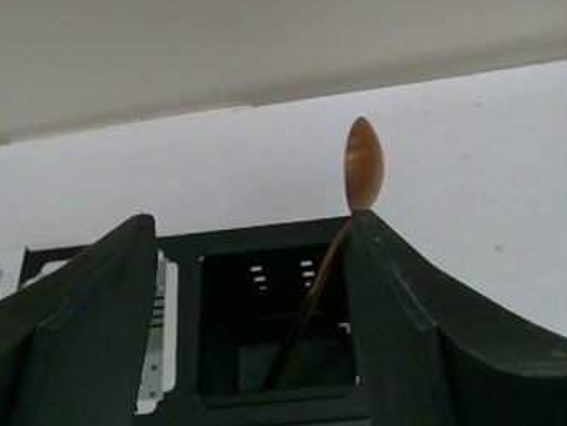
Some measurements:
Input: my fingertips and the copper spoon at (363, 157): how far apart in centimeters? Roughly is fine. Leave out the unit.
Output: 17
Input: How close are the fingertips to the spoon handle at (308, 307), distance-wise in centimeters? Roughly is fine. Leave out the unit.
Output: 21
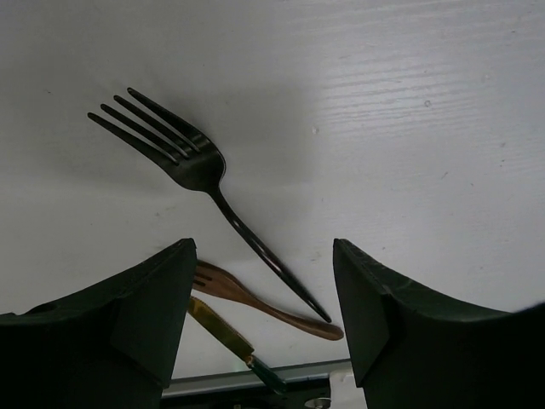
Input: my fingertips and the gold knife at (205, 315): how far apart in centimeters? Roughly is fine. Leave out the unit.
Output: 11
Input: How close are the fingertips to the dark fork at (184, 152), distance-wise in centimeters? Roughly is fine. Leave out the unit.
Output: 5
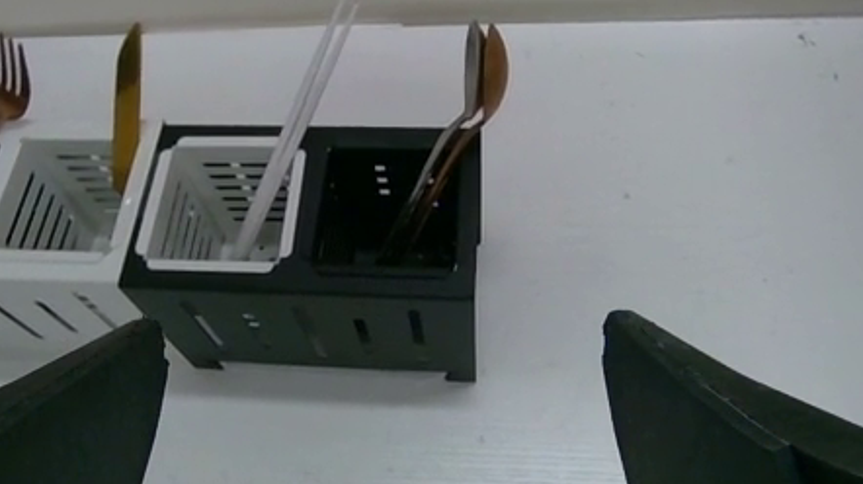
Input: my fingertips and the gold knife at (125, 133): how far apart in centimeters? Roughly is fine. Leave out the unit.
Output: 34
